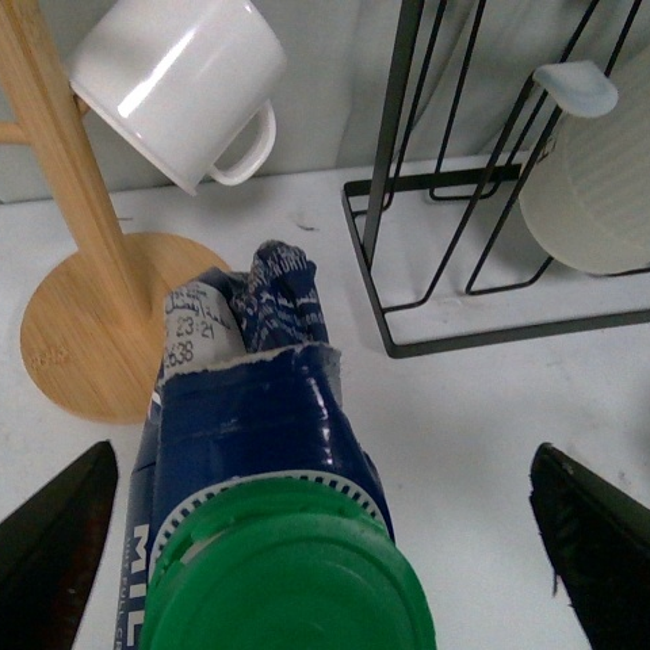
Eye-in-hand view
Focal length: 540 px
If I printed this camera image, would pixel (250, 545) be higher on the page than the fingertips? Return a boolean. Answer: False.
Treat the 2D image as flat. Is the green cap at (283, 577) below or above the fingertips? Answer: In the 2D image, the green cap at (283, 577) is below the fingertips.
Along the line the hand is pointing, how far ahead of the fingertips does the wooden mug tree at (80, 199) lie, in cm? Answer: Approx. 13.7 cm.
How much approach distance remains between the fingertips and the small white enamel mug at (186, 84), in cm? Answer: Approx. 13.4 cm.
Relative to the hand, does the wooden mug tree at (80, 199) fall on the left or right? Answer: It's left for the wooden mug tree at (80, 199).
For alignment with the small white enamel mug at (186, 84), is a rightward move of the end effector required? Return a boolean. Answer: False
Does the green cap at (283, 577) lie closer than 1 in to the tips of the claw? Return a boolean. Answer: False
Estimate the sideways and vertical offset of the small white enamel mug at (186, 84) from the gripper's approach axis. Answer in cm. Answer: Move 3.6 cm to the left and 5.0 cm up.
